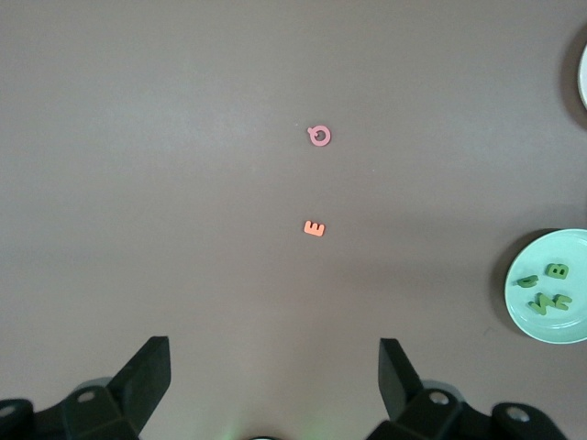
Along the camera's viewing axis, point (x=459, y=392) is 65 cm out.
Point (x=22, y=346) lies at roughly 67 cm from the camera.
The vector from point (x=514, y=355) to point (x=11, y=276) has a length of 92 cm.
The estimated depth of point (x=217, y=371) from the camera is 66 cm.
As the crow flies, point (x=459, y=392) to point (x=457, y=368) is 5 cm.
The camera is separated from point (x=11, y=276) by 65 cm.
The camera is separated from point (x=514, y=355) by 63 cm.
